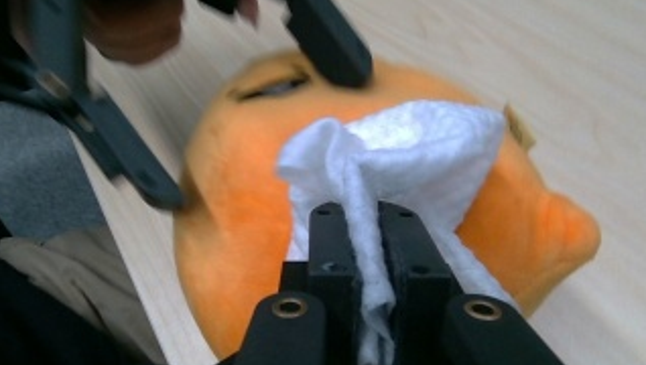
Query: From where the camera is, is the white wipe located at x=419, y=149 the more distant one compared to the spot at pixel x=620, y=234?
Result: no
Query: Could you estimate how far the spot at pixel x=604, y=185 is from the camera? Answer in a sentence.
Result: That's 21.8 cm.
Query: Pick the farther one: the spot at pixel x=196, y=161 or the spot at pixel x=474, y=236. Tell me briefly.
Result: Farther: the spot at pixel x=196, y=161
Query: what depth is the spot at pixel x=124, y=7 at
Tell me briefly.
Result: About 17.6 cm from the camera.
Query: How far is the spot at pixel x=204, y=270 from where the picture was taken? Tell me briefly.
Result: Around 11.7 cm.
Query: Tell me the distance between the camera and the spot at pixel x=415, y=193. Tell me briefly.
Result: About 10.8 cm from the camera.
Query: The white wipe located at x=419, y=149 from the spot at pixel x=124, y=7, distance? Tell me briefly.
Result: approx 13.8 cm
